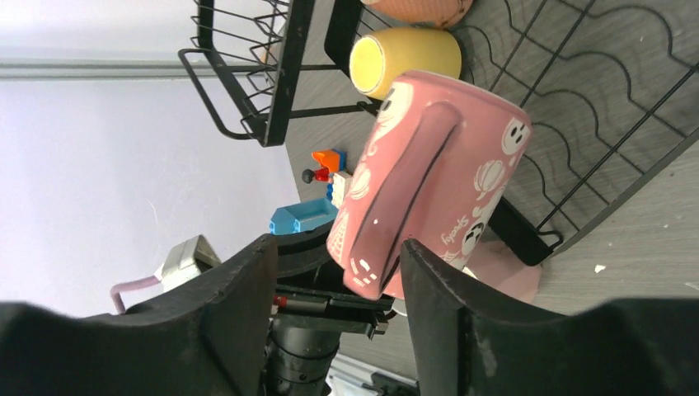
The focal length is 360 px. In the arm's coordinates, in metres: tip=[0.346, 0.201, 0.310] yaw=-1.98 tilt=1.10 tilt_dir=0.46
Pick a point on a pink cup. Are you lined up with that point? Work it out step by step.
Pink cup: pixel (448, 142)
Where the gripper would land if lowered vertically: (448, 217)
Offset right in the picture ≈ 0.000 m
Offset up in the picture ≈ 0.039 m
Picture right, in the arm's axes = (cos(yaw), sin(yaw)) = (cos(-1.98), sin(-1.98)) = (-0.398, -0.917)
Picture up, in the arm's axes = (-sin(yaw), cos(yaw)) = (0.917, -0.398)
Move = offset right × picture right + offset up × picture up = 0.000 × (-0.398, -0.917) + 0.039 × (0.917, -0.398) = (0.036, -0.016) m
Target = tip + move = (0.346, 0.201) + (0.036, -0.016) = (0.382, 0.185) m
Length of the move = √(0.036² + (-0.016)²) = 0.039 m
Lined up (within 0.02 m)? 0.039 ≥ 0.02, so no
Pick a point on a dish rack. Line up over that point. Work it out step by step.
Dish rack: pixel (602, 90)
Where the gripper would land if lowered vertically: (448, 217)
Offset right in the picture ≈ -0.016 m, ignoring height (the point only appears right of the landing spot because of the viewpoint)
Offset up in the picture ≈ 0.069 m
Picture right, in the arm's axes = (cos(yaw), sin(yaw)) = (cos(-1.98), sin(-1.98)) = (-0.398, -0.917)
Picture up, in the arm's axes = (-sin(yaw), cos(yaw)) = (0.917, -0.398)
Move = offset right × picture right + offset up × picture up = -0.016 × (-0.398, -0.917) + 0.069 × (0.917, -0.398) = (0.070, -0.013) m
Target = tip + move = (0.346, 0.201) + (0.070, -0.013) = (0.416, 0.188) m
Length of the move = √(0.070² + (-0.013)²) = 0.071 m
Lined up before the move (within 0.02 m)? 0.071 ≥ 0.02, so no
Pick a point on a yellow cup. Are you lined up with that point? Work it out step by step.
Yellow cup: pixel (396, 49)
Where the gripper would land if lowered vertically: (448, 217)
Offset right in the picture ≈ -0.163 m
Offset up in the picture ≈ 0.109 m
Picture right, in the arm's axes = (cos(yaw), sin(yaw)) = (cos(-1.98), sin(-1.98)) = (-0.398, -0.917)
Picture up, in the arm's axes = (-sin(yaw), cos(yaw)) = (0.917, -0.398)
Move = offset right × picture right + offset up × picture up = -0.163 × (-0.398, -0.917) + 0.109 × (0.917, -0.398) = (0.165, 0.106) m
Target = tip + move = (0.346, 0.201) + (0.165, 0.106) = (0.511, 0.307) m
Length of the move = √(0.165² + 0.106²) = 0.196 m
Lined up (within 0.02 m)? 0.196 ≥ 0.02, so no
